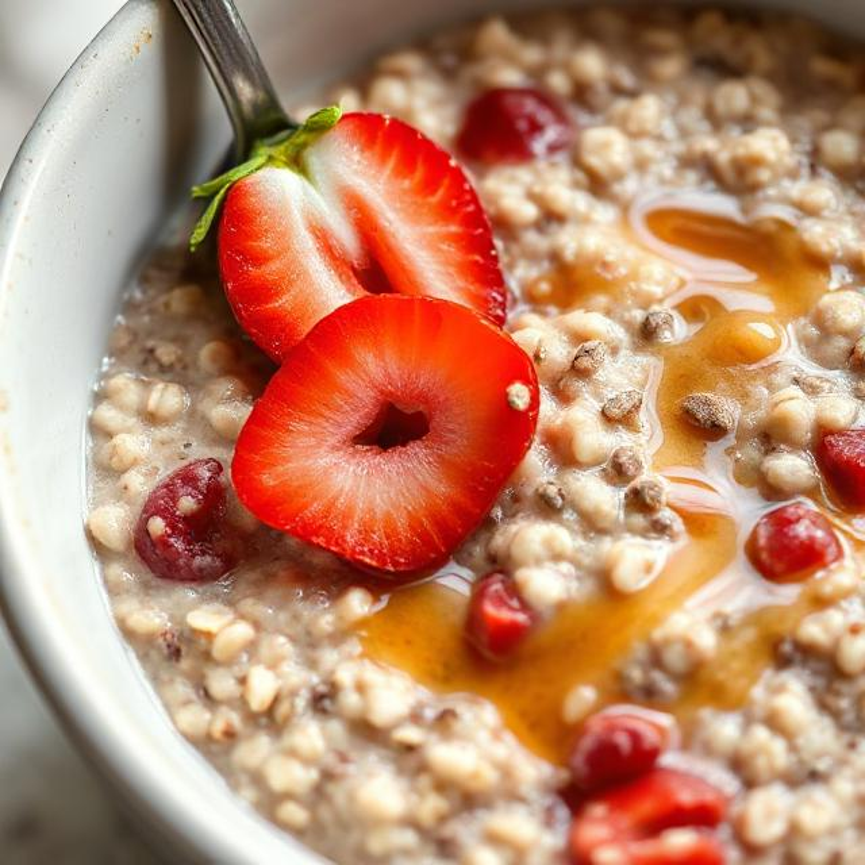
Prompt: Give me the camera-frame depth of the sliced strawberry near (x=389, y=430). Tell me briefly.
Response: About 0.230 m.

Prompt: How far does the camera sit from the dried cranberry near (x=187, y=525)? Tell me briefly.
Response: It's 0.226 m away.

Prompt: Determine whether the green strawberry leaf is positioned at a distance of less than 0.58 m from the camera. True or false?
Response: true

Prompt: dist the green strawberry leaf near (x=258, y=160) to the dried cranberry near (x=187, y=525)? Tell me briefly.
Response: 0.040 m

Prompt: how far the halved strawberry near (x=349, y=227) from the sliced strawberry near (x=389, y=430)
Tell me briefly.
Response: I'd say 0.023 m.

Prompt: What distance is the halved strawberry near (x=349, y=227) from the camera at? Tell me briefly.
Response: I'd estimate 0.238 m.

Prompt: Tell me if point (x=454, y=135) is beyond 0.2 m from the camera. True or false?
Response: true

